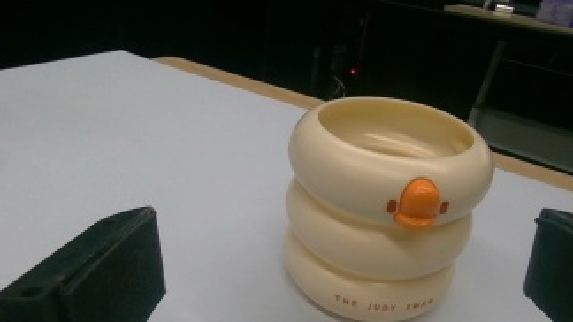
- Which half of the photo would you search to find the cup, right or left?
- Right
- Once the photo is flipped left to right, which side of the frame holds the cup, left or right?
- Left
